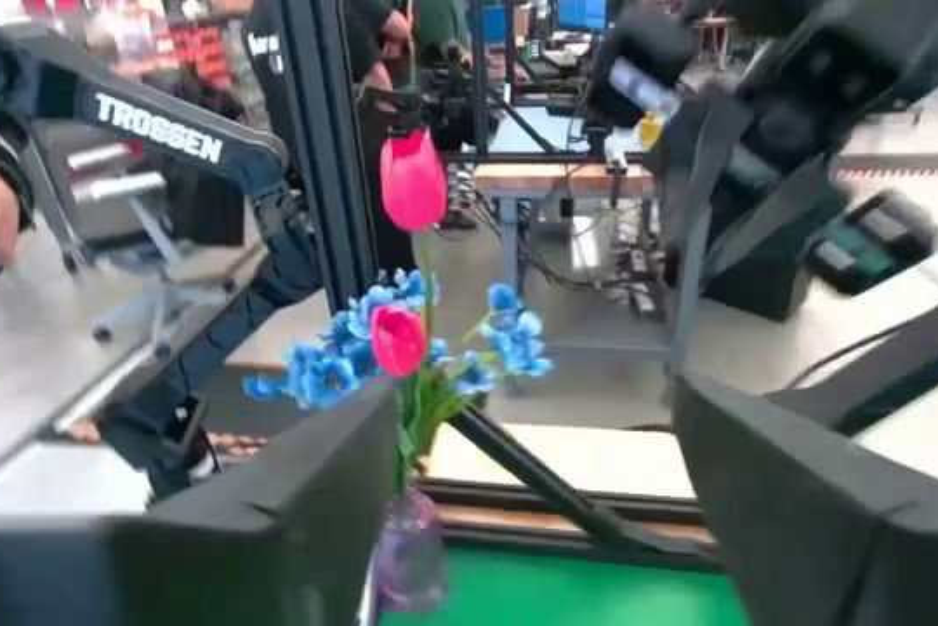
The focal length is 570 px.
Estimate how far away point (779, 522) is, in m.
0.077
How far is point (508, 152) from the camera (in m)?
1.811
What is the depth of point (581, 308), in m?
2.276
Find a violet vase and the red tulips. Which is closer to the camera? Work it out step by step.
Violet vase: pixel (410, 555), depth ≈ 47.7 cm
Red tulips: pixel (398, 339), depth ≈ 32.3 cm
Comparison: 32.3 < 47.7
Closer to the camera: red tulips
